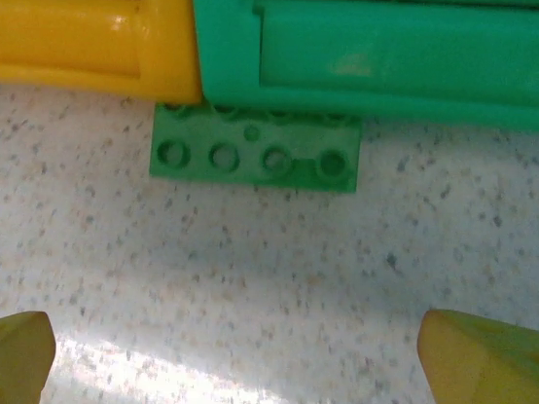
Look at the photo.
Quick one: depth of the green lego at pixel (222, 144), in inches? No need to be exact. Number only.
Answer: 5
